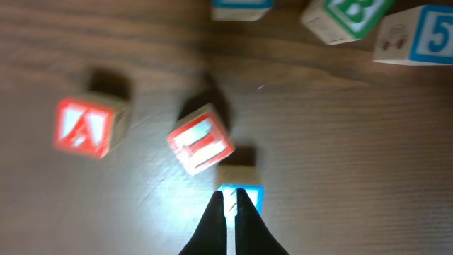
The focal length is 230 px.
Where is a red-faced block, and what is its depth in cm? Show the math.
Pixel: (200, 144)
Endpoints: (176, 154), (223, 127)
Apparent size = sqrt((223 - 176)^2 + (154 - 127)^2) = 54 px
Physical size ≈ 3.3 cm
Distance from the camera = focal length * physical size / apparent size = 230 * 3.3 / 54 = 14.1 cm
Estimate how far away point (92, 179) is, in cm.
17.1
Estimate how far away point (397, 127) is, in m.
0.174
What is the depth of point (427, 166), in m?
0.183
